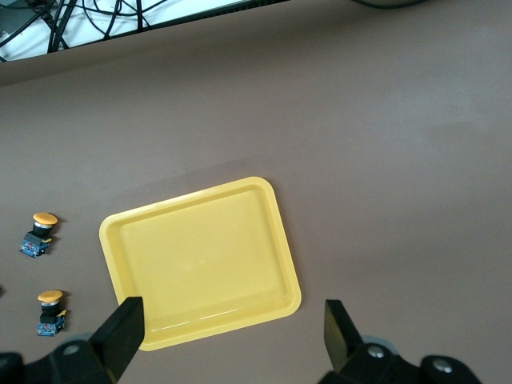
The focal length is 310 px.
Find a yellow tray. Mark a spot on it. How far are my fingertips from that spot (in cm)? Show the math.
Where the fingertips would meet: at (237, 305), depth ≈ 16.4 cm
Yellow tray: at (205, 256), depth ≈ 59.6 cm
Ahead = object depth - fingertip depth = 59.6 - 16.4 = 43.2 cm
Right of the fingertips ≈ -9.1 cm
Down from the fingertips ≈ 6.2 cm
Total distance = √(ahead² + right² + down²) = √(43.2² + (-9.1)² + 6.2²) = 44.6 cm
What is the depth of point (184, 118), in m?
0.590
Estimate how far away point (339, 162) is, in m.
0.585
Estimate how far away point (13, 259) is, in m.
0.606
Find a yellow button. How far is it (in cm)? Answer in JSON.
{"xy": [45, 219], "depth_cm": 57.5}
